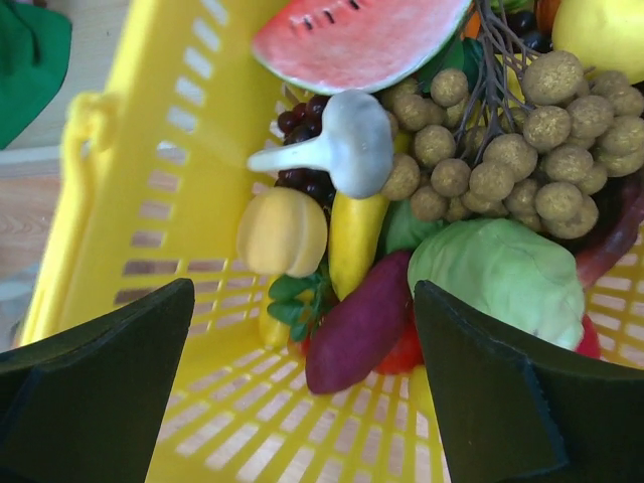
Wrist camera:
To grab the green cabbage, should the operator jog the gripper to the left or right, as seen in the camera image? Right
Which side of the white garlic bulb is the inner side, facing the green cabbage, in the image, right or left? Right
